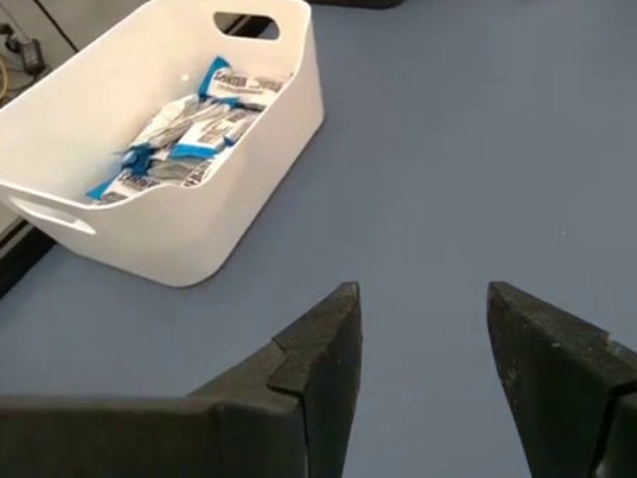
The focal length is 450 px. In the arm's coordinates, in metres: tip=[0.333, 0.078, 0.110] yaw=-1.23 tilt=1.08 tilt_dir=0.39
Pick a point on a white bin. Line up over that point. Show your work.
White bin: at (38, 153)
Where the gripper would land: (434, 453)
Gap right in the image ≈ -0.228 m
Gap up in the image ≈ 0.159 m
Image right, in the arm's axes = (cos(yaw), sin(yaw)) = (cos(-1.23), sin(-1.23)) = (0.334, -0.942)
Image up, in the arm's axes = (-sin(yaw), cos(yaw)) = (0.942, 0.334)
Move = gap right × image right + gap up × image up = -0.228 × (0.334, -0.942) + 0.159 × (0.942, 0.334) = (0.074, 0.268) m
Target = tip + move = (0.333, 0.078) + (0.074, 0.268) = (0.407, 0.346) m
Distance to move = √(0.074² + 0.268²) = 0.278 m
Already lined up (within 0.02 m)? 0.278 ≥ 0.02, so no
